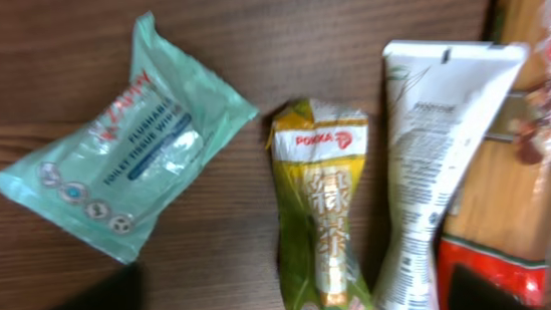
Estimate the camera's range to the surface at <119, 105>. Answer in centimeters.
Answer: 16.9
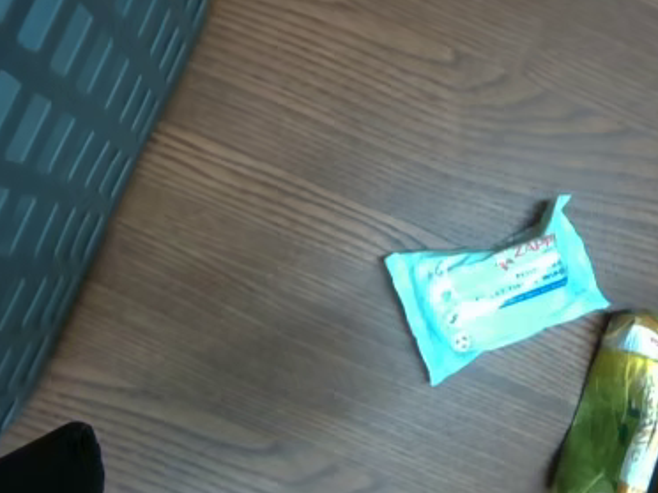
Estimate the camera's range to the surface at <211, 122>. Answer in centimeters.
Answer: 38.2
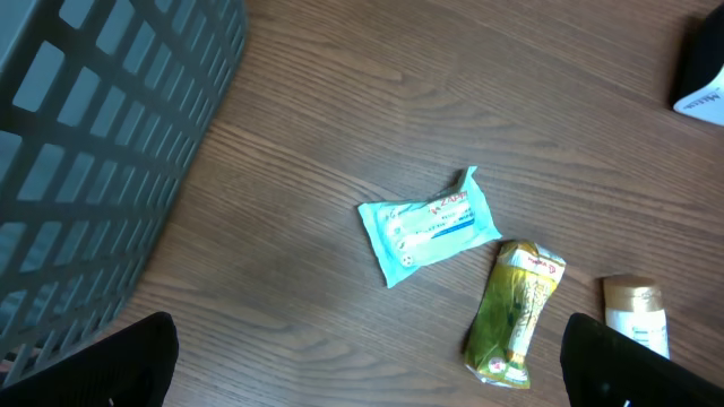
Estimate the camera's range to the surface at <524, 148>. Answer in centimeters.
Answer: 39.6
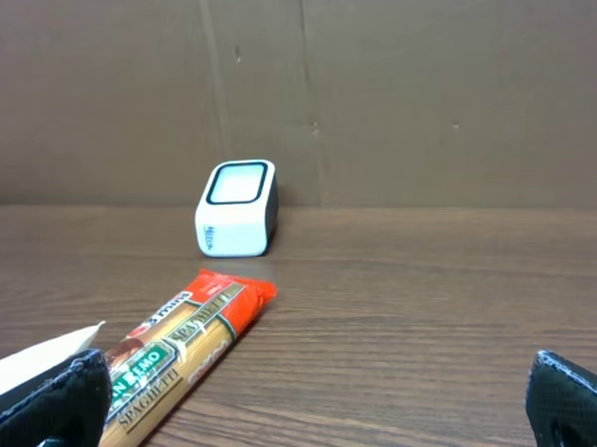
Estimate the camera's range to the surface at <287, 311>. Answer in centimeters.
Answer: 43.8
